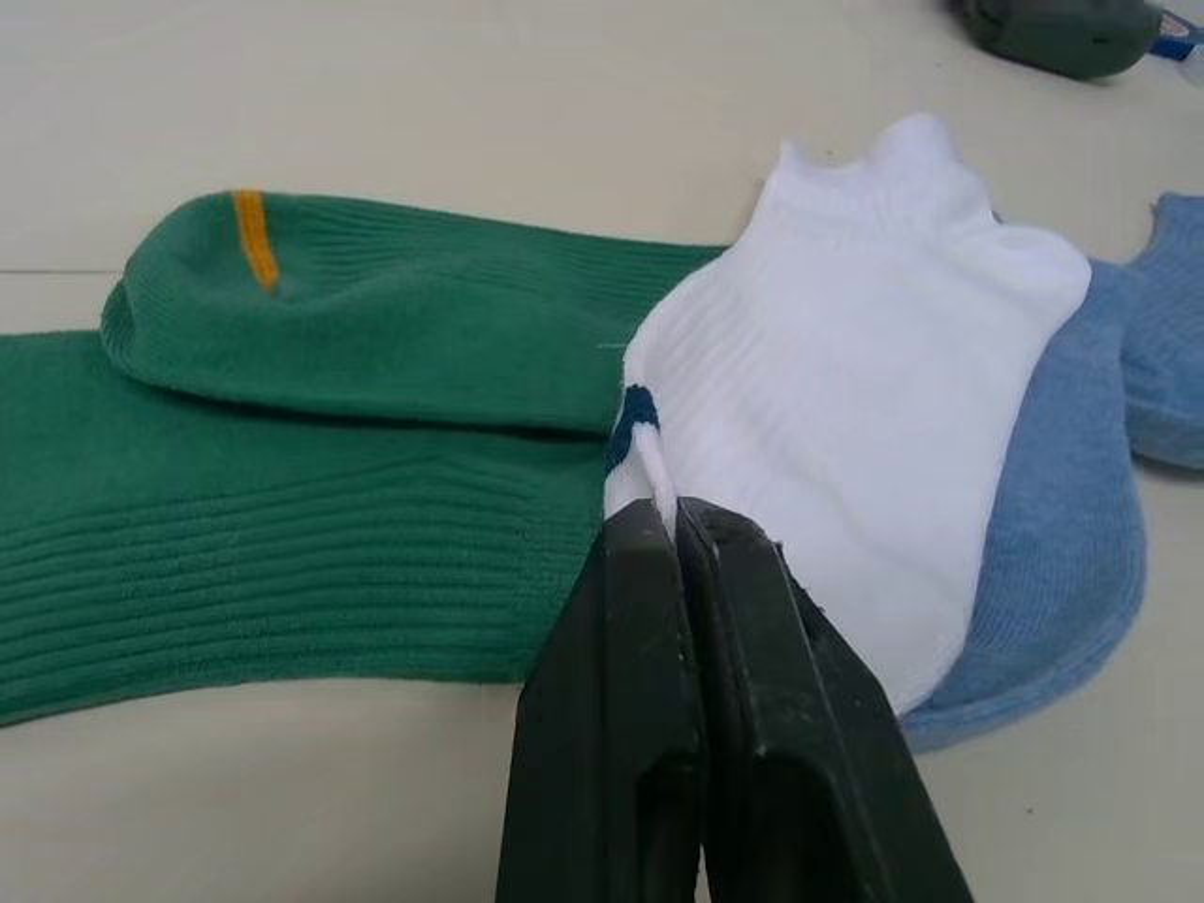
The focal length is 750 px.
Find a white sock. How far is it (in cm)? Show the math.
Pixel: (834, 375)
Endpoints: (703, 269), (1000, 471)
Size in pixels = √((1000 − 703)² + (471 − 269)²) = 359 px
Actual size ≈ 7.9 cm
Distance = focal length × actual size ÷ size in pixels = 750 × 7.9 ÷ 359 = 16.5 cm
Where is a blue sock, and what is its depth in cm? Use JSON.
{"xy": [1063, 555], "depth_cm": 14.2}
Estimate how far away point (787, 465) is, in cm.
13.6
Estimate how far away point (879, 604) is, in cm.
12.3
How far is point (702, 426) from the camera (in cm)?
13.8
